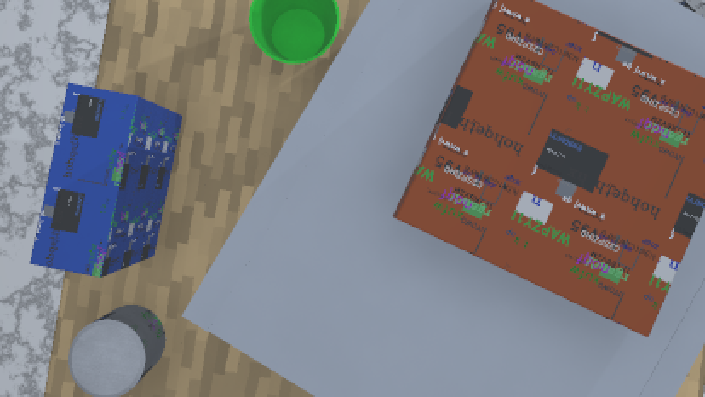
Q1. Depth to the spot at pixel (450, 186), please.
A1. ~0.49 metres

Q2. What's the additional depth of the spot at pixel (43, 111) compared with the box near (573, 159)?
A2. ~1.10 metres

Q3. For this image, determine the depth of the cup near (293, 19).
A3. ~0.94 metres

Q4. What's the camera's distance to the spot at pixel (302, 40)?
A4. ~0.94 metres

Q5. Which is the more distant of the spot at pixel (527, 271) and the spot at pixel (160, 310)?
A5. the spot at pixel (160, 310)

